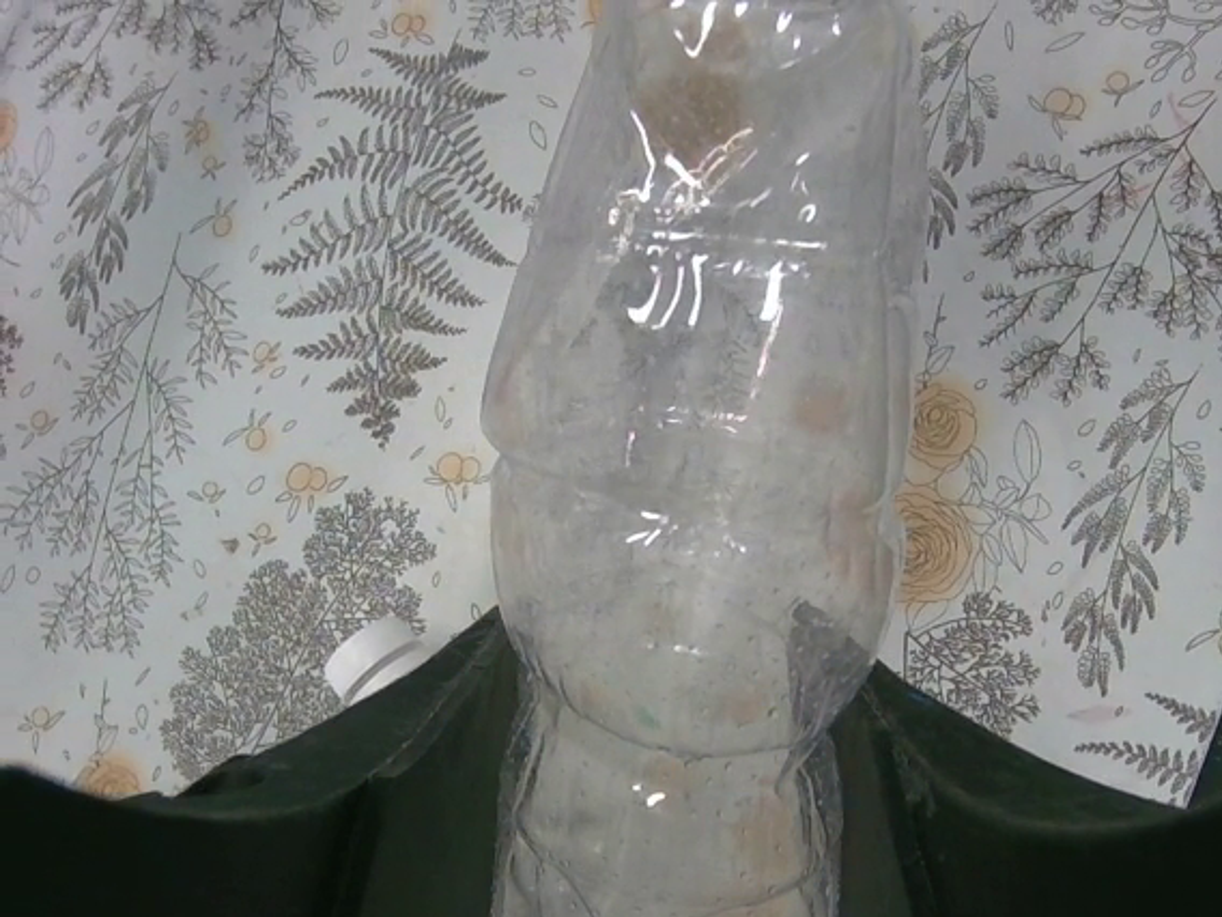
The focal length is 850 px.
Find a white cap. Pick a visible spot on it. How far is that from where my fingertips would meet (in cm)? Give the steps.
Where the fingertips would meet: at (663, 626), depth ≈ 14.9 cm
White cap: at (384, 651), depth ≈ 25.8 cm
Ahead = object depth - fingertip depth = 25.8 - 14.9 = 10.9 cm
Right of the fingertips ≈ -8.7 cm
Down from the fingertips ≈ 2.1 cm
Total distance = √(ahead² + right² + down²) = √(10.9² + (-8.7)² + 2.1²) = 14.1 cm
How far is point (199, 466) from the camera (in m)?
0.322
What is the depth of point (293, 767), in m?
0.079
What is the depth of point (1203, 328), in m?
0.273
